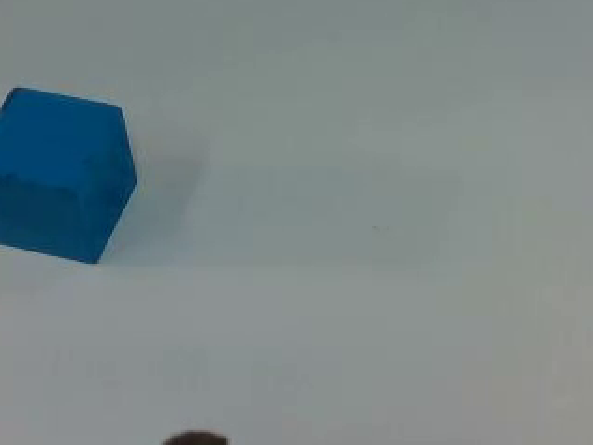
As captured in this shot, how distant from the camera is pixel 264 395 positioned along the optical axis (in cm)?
43.7

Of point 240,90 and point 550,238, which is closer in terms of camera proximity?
point 550,238

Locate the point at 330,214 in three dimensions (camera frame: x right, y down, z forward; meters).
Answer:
(0.015, -0.004, 0.492)

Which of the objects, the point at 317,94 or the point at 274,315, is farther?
the point at 317,94

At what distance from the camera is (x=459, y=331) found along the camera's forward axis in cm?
45.3

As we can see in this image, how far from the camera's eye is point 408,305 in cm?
46.1

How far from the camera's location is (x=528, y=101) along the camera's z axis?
53.0 centimetres

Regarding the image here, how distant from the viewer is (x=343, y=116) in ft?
1.731

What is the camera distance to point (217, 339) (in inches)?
17.85

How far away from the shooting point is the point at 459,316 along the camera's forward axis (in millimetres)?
457

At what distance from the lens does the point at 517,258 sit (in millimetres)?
474

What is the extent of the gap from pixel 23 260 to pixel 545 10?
0.283 m

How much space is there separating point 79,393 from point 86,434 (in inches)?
0.73

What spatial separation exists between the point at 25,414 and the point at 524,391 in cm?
19.0

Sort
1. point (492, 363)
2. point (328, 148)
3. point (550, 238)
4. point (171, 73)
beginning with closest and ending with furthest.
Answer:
point (492, 363)
point (550, 238)
point (328, 148)
point (171, 73)

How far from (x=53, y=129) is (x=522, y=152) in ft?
0.677

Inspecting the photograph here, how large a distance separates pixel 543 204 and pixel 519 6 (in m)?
0.129

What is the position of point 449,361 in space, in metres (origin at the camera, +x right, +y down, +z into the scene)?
(0.059, 0.054, 0.444)

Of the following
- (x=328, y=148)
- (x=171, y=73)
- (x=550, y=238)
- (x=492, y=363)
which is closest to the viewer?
(x=492, y=363)

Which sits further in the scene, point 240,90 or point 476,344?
point 240,90

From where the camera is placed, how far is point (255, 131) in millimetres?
523

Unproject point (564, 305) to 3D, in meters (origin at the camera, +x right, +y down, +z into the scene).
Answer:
(0.107, 0.033, 0.459)

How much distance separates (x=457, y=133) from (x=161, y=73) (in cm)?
14.5
